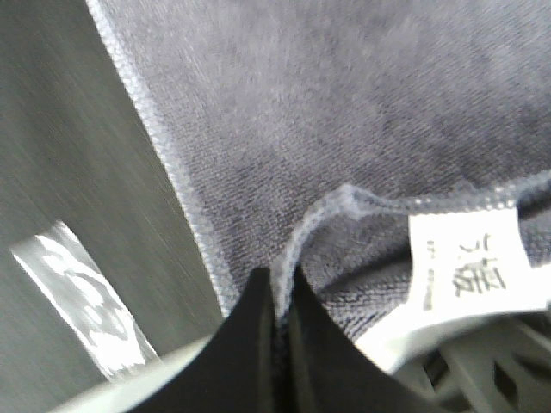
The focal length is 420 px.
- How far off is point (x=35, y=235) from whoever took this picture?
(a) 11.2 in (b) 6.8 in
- (a) 11.2 in
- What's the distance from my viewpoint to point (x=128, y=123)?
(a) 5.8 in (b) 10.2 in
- (b) 10.2 in
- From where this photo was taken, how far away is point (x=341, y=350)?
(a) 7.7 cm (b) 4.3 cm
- (a) 7.7 cm
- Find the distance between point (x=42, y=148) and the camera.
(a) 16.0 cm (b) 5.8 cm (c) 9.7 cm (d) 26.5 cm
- (d) 26.5 cm
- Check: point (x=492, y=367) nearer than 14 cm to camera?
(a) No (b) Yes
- (a) No
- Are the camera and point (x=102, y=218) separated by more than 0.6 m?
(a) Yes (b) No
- (b) No
